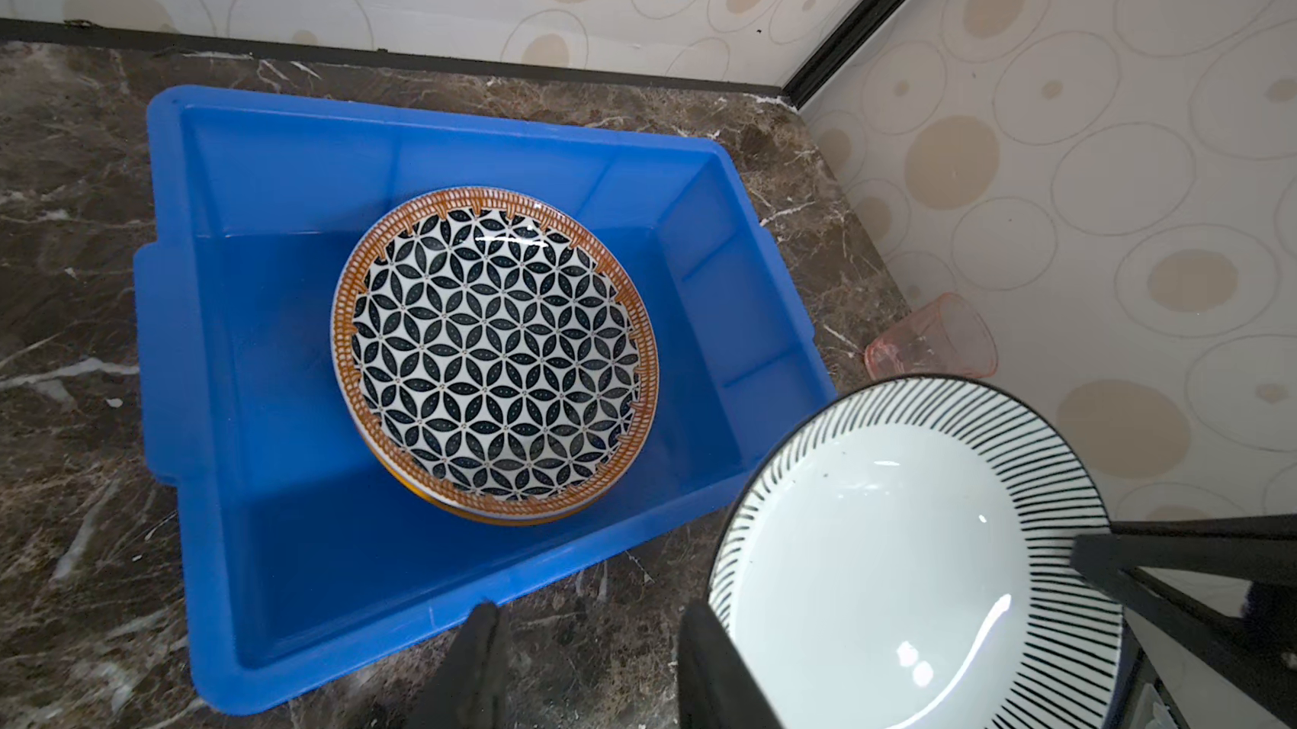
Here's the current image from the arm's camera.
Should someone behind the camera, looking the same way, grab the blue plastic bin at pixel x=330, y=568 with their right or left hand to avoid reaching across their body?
Left
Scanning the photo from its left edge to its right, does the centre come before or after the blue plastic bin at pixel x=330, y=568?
After
